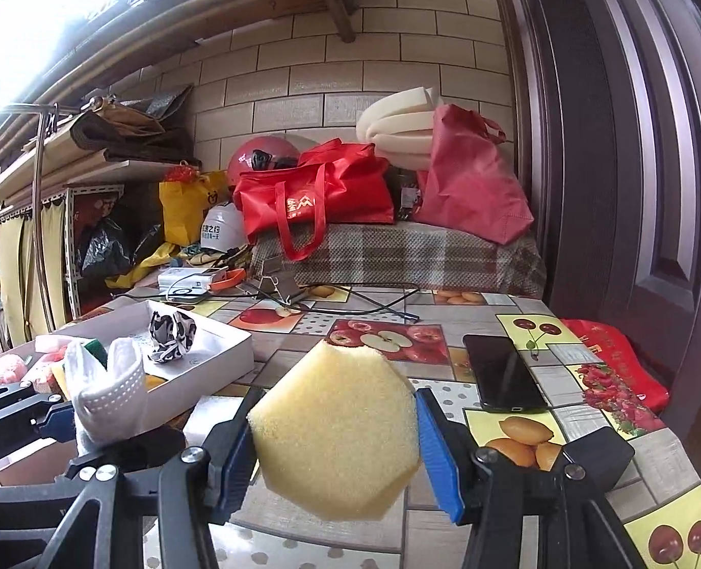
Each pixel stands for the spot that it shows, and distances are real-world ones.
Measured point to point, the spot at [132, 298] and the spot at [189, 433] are 49 cm apart.
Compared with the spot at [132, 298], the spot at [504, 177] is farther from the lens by 9 cm.
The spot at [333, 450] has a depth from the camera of 9 cm.
